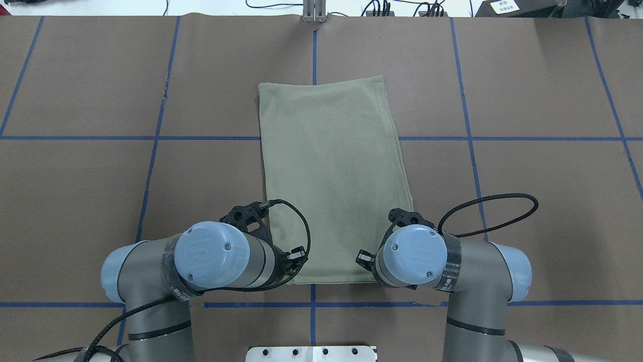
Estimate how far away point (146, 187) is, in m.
0.849
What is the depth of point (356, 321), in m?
0.746
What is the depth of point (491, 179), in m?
0.861
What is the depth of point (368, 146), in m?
0.881
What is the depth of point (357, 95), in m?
0.941
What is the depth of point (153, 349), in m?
0.420
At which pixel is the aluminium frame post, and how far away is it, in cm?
(314, 11), 99.1 cm
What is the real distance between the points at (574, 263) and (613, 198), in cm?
20.7
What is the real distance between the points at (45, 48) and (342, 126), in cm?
86.4
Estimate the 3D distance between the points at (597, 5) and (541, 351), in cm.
122.6
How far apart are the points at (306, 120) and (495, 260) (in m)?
0.575
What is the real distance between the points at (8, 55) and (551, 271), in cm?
150.6
